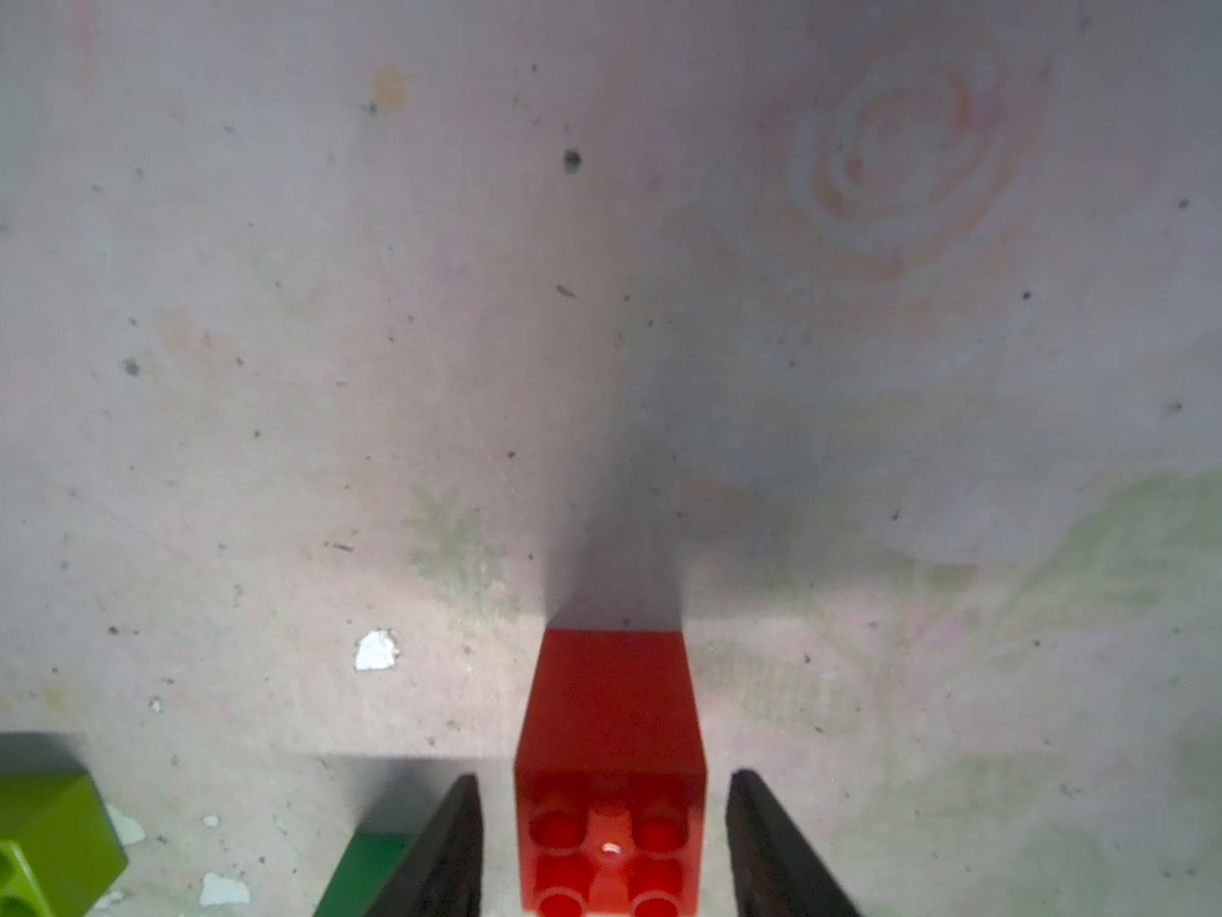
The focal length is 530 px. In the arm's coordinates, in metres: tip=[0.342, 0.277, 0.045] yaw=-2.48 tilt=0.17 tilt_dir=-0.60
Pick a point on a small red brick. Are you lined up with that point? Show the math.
Small red brick: at (607, 714)
Where the gripper would land: (599, 792)
Offset right in the image: about 0.001 m
Offset up in the image: about 0.012 m
Image right, in the arm's axes = (cos(yaw), sin(yaw)) = (cos(-2.48), sin(-2.48)) = (-0.789, -0.614)
Image up, in the arm's axes = (-sin(yaw), cos(yaw)) = (0.614, -0.789)
Move = offset right * image right + offset up * image up = 0.001 * (-0.789, -0.614) + 0.012 * (0.614, -0.789) = (0.007, -0.010) m
Goal = tip + move = (0.342, 0.277) + (0.007, -0.010) = (0.349, 0.267) m
Length of the move = sqrt(0.007^2 + (-0.010)^2) = 0.012 m
Lined up (within 0.02 m)? 0.012 < 0.02, so yes
